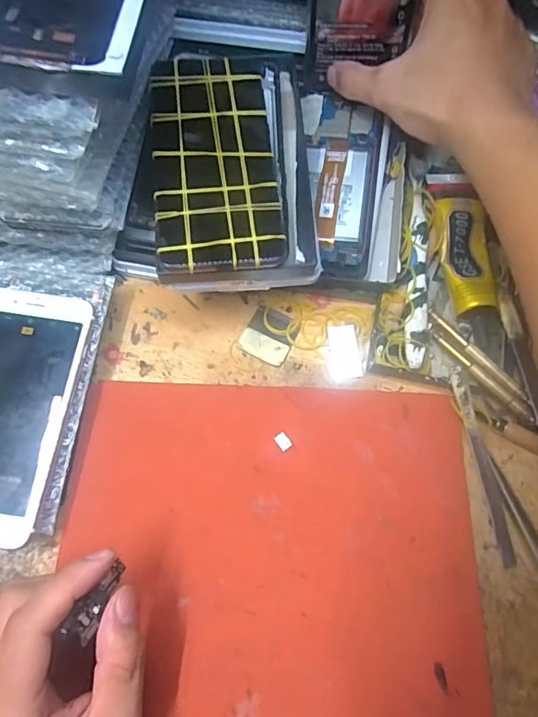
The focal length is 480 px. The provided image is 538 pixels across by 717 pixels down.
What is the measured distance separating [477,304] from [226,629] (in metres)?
0.265

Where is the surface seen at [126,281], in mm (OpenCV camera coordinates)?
(-109, -59, 367)

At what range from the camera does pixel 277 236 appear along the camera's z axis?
29.0cm

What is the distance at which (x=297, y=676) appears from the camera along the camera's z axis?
27.2 centimetres

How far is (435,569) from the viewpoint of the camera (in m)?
0.293

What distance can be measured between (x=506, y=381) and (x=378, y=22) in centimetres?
26.7

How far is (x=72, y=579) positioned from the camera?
0.732 ft

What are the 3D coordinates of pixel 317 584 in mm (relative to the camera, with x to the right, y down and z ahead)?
(29, 137, 290)

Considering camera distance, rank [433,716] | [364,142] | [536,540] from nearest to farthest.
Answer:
1. [433,716]
2. [536,540]
3. [364,142]

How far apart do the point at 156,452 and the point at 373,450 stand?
0.143 m

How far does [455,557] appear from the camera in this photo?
296 millimetres

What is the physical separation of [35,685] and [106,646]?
3.3 cm

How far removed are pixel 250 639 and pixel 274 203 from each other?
0.850ft

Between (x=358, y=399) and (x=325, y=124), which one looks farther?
(x=325, y=124)

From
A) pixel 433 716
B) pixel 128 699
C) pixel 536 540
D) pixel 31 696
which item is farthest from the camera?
pixel 536 540

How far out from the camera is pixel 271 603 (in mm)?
286

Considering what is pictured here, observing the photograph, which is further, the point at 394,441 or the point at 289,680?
the point at 394,441

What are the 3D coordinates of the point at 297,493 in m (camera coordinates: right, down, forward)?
(0.018, 0.087, 0.309)

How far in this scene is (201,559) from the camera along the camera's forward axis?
0.294 meters

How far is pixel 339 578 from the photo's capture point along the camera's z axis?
0.292 meters

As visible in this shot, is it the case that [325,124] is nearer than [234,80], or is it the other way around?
[234,80]

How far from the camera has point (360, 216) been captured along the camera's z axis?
34.5 centimetres

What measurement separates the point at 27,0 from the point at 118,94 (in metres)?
0.081
